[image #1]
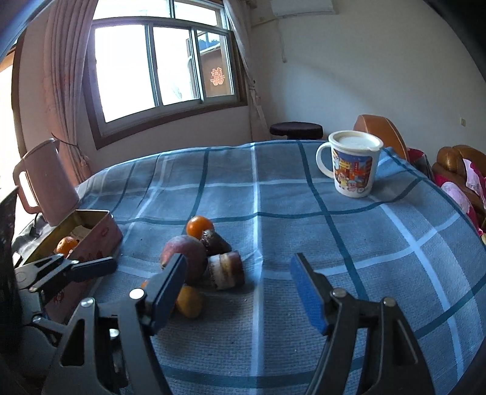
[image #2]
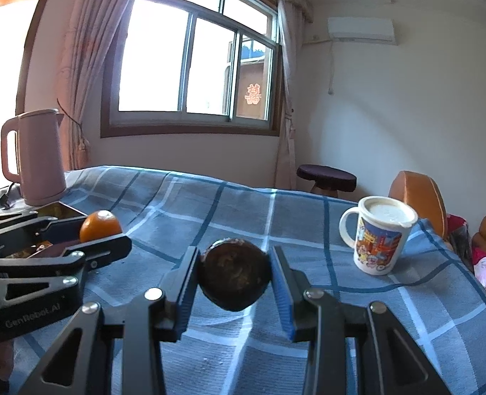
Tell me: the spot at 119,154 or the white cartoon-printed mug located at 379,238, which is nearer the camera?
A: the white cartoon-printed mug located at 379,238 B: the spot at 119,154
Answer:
A
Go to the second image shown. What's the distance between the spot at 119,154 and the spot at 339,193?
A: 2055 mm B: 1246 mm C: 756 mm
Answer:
A
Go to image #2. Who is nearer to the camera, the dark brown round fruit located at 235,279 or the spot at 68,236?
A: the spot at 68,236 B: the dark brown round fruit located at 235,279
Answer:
B
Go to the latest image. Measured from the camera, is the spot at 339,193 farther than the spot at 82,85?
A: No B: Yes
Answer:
B
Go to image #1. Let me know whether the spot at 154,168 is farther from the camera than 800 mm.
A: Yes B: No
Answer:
B
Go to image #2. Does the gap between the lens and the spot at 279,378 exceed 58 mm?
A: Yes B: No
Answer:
A
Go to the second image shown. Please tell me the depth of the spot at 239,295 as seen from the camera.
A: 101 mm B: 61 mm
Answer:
A
